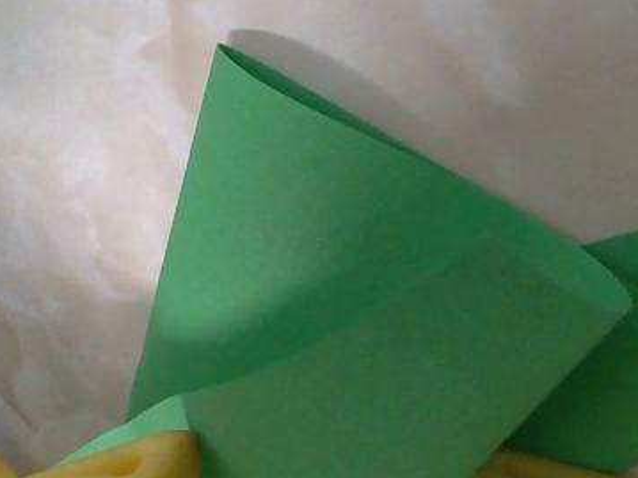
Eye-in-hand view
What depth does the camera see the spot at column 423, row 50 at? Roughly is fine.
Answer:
8 centimeters.
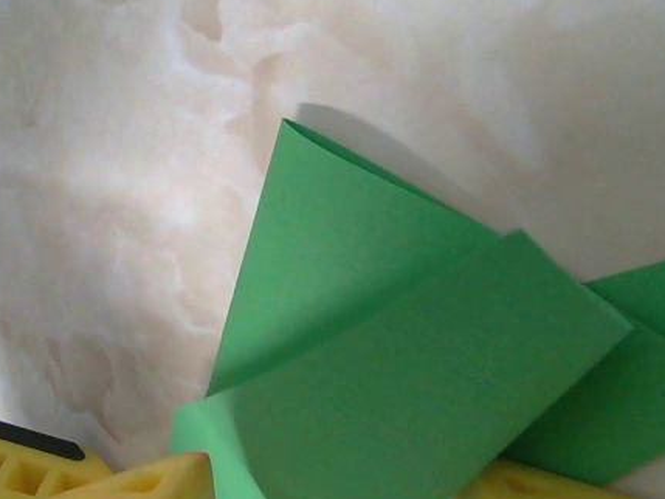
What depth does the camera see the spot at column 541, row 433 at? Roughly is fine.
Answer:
8 centimeters.
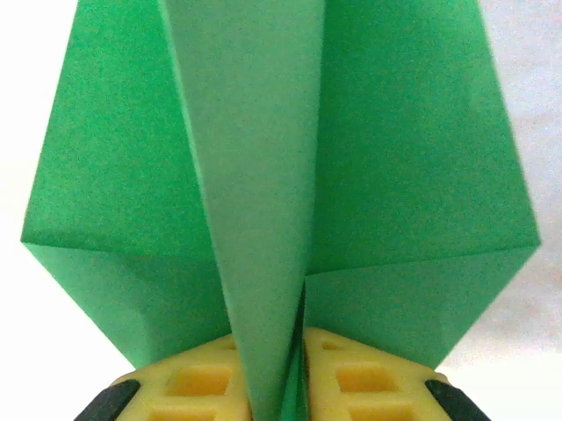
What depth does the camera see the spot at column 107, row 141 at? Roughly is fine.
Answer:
7 centimeters.
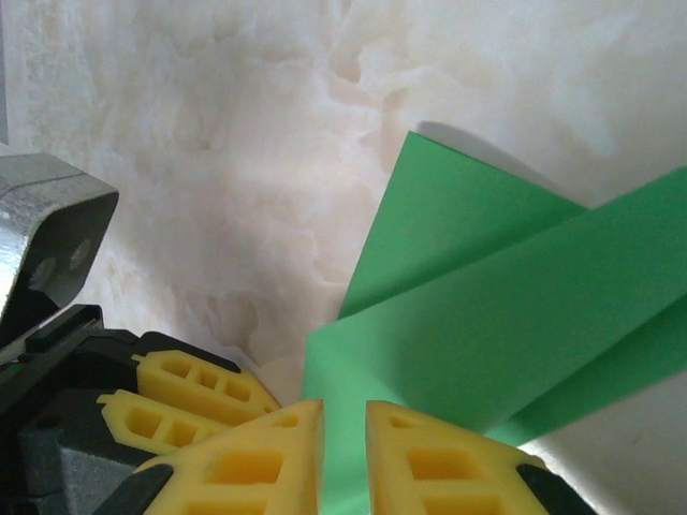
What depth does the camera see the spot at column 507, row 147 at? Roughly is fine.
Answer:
9 centimeters.
